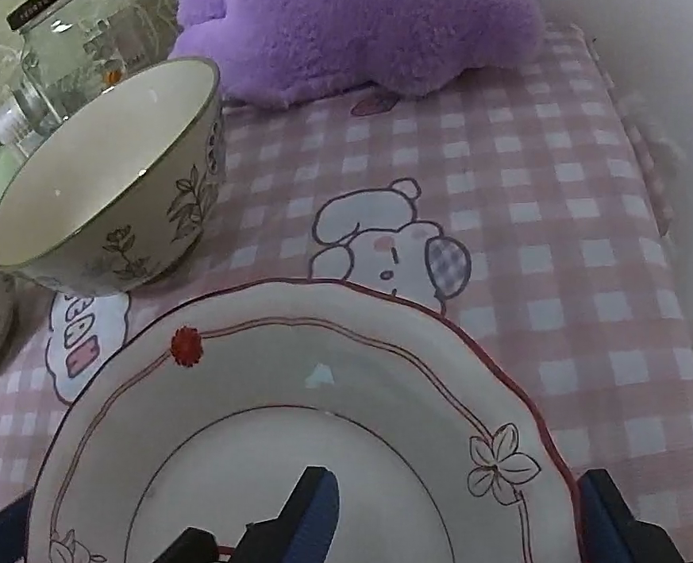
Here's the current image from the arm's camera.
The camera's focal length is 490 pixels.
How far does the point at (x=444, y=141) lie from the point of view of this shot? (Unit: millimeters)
about 226 mm
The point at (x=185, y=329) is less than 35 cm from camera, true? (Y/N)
Y
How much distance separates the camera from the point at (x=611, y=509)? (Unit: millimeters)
about 81 mm
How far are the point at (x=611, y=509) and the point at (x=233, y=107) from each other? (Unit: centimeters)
about 30.3 cm
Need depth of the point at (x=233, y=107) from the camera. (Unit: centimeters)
about 30.3 cm
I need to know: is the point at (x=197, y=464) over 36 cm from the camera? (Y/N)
N
